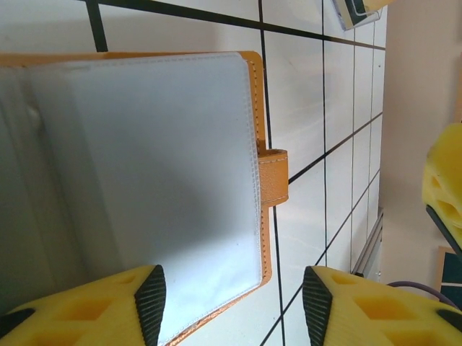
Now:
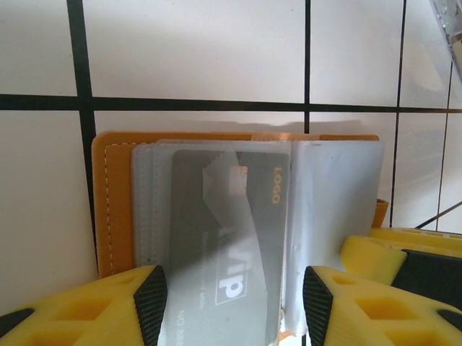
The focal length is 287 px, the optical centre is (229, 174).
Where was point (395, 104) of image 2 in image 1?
[257, 18]
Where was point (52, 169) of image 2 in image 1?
out of view
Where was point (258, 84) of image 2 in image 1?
out of view
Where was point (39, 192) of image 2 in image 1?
out of view
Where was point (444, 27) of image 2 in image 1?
out of view
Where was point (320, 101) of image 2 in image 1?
out of view
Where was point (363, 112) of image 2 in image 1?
[207, 21]
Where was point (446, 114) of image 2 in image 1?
[322, 42]
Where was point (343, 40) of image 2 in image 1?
out of view
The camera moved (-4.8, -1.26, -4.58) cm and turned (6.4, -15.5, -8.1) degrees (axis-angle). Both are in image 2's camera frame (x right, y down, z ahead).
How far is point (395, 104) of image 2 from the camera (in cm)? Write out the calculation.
In image 1: (257, 18)
Lens distortion: small
Corrected for the turn = (257, 18) rotated by (-6.4, 15.5, 8.1) degrees = (356, 59)
Disparity in y = 59 - 104 = -45 px
Pixels from centre = 59 - 174 = -115 px
Depth = (focal length × move down - pixels from centre × move ahead) / disparity = (287 × (-1.26) - (-115) × (-4.58)) / (-45) = (-361.62 - 526.7) / (-45) = -888.32 / (-45) = 19.7 cm
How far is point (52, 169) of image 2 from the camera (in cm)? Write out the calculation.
In image 1: out of view, so can't triangulate
Depth ≈ 7.9 cm
